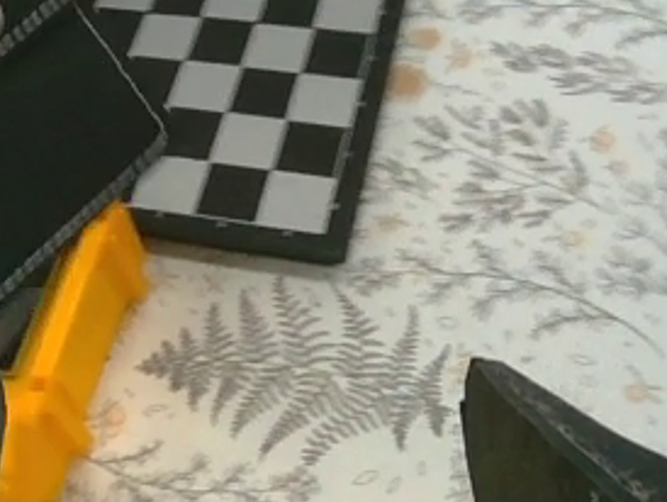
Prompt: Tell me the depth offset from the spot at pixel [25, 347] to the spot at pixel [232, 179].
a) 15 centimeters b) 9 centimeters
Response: b

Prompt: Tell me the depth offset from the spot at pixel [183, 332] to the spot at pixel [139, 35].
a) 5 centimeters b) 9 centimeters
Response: b

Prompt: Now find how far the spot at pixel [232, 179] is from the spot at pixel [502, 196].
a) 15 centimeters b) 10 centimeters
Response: a

